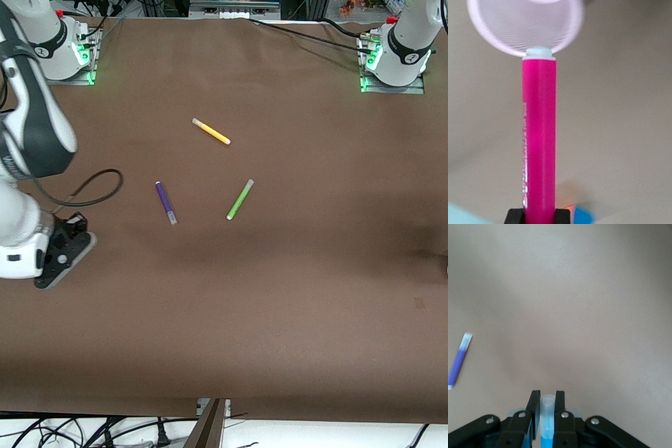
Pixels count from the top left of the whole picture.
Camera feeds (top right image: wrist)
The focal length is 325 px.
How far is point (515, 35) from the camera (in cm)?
29.6
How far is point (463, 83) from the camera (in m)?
0.448
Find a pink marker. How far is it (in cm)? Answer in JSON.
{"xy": [539, 144], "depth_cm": 14.1}
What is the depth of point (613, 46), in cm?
38.2
